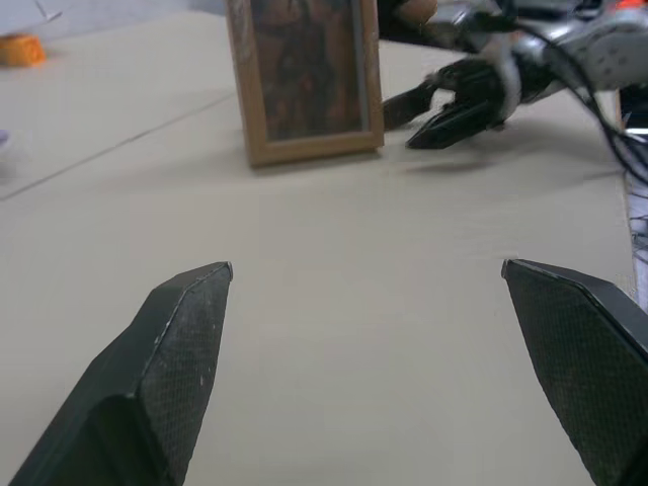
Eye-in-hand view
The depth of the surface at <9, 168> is three hundred twenty-one millimetres.
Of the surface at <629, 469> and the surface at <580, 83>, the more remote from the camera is the surface at <580, 83>.
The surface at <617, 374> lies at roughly sixty-two millimetres from the camera.
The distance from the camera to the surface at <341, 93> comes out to three hundred twenty-nine millimetres.
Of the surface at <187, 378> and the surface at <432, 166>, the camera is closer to the surface at <187, 378>.
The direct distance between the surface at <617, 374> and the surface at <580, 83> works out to three hundred thirty-seven millimetres.
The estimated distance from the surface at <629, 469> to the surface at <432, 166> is two hundred ninety-six millimetres.
